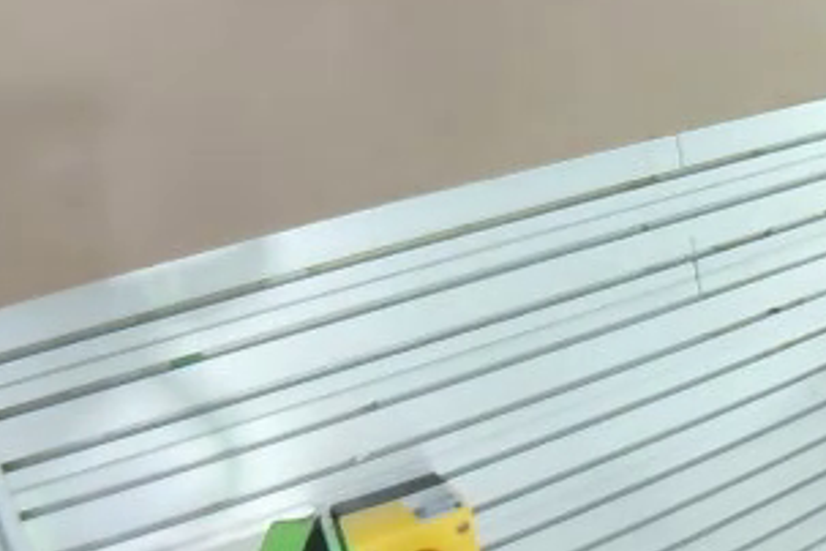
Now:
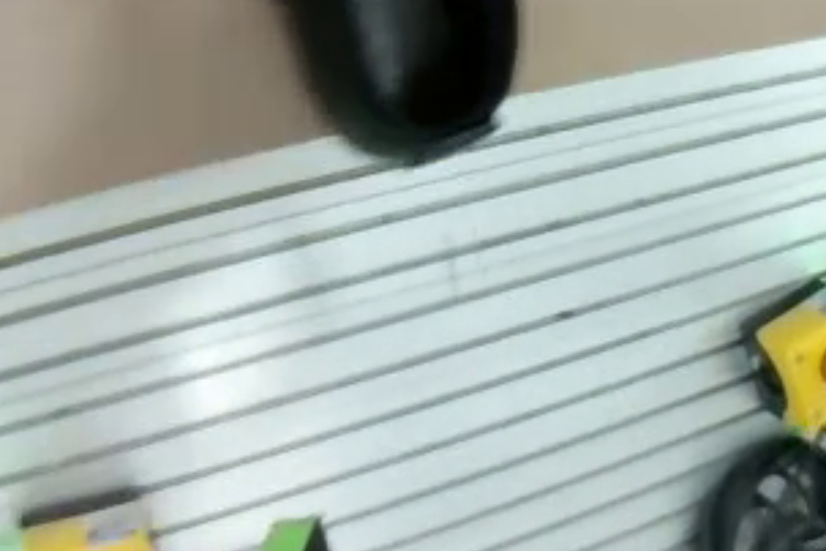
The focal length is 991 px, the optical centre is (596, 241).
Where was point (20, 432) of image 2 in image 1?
[328, 429]
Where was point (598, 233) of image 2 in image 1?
[800, 238]
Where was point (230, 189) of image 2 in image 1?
[524, 200]
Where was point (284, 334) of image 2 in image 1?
[565, 329]
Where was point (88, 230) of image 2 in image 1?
[403, 236]
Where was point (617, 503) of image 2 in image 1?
[814, 479]
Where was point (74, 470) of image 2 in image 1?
[376, 464]
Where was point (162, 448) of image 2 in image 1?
[456, 439]
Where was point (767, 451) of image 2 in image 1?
out of view
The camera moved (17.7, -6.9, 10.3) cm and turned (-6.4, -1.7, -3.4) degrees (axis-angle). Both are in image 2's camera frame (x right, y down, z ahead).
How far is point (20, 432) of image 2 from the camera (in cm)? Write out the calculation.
Same point in image 1: (328, 429)
Lens distortion: too large to triangulate
Estimated depth ≈ 48.9 cm
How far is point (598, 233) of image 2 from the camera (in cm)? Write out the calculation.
Same point in image 1: (800, 238)
Lens distortion: small
Without the rotation = (800, 238) rotated by (6.4, 1.7, 3.4) degrees = (835, 140)
Parallax in x = 835 − 598 = 237 px
Pixels from centre = 835 − 596 = 239 px
Depth = (focal length × move right − pixels from centre × move ahead) ÷ parallax = (991 × 17.7 − 239 × 10.3) ÷ 237 = (17540.7 − 2461.7) ÷ 237 = 15079 ÷ 237 = 63.6 cm
